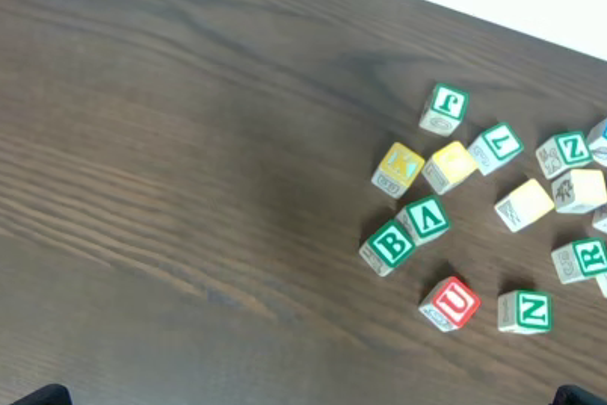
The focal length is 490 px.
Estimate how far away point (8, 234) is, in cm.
38.4
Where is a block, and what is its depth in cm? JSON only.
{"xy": [402, 163], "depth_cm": 40.6}
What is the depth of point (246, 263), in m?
0.400
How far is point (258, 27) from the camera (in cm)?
46.4
